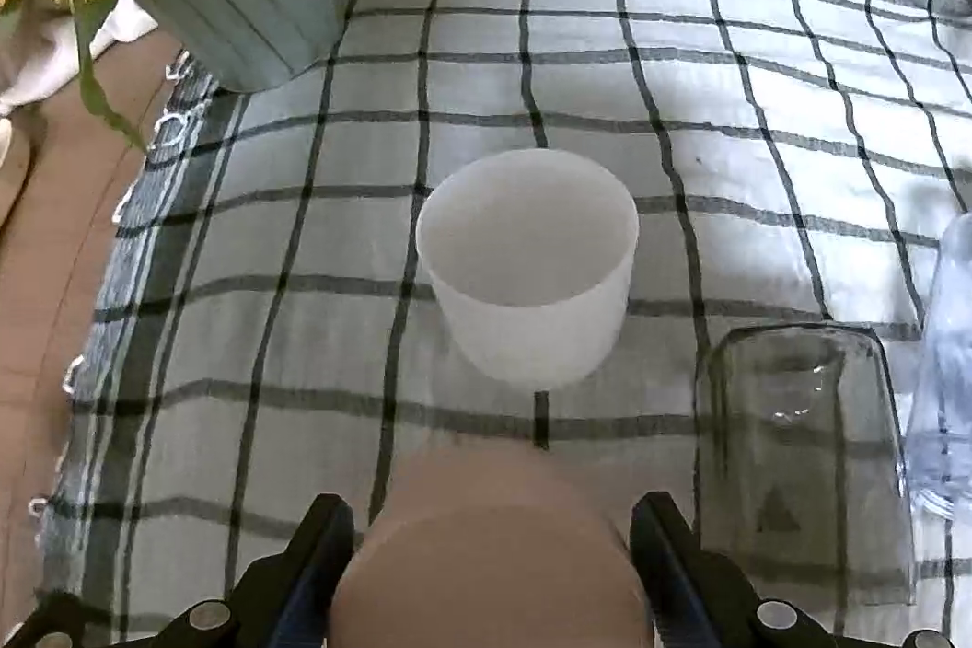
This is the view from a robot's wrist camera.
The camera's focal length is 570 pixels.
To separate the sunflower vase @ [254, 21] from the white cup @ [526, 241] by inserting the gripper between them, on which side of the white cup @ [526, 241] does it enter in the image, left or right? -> Left
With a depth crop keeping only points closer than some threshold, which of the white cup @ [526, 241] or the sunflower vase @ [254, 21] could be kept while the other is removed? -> The white cup
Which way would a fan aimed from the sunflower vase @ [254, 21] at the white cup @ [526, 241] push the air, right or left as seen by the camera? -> Right
